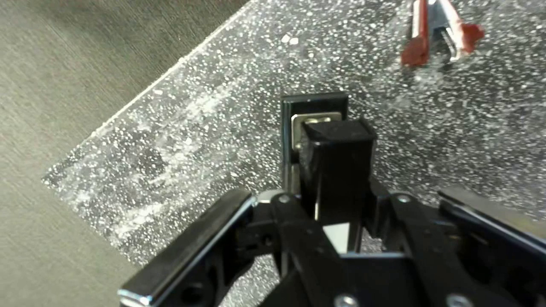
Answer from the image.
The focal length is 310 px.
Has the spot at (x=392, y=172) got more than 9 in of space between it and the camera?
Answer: Yes
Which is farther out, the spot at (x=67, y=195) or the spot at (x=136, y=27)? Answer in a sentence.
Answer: The spot at (x=136, y=27) is the more distant one.
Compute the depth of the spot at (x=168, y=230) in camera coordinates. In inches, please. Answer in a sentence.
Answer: It's 12 in away.
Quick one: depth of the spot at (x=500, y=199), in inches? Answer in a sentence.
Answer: I'd say 11 in.
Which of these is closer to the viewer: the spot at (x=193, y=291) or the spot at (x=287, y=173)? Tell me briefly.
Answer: The spot at (x=193, y=291), it seems.
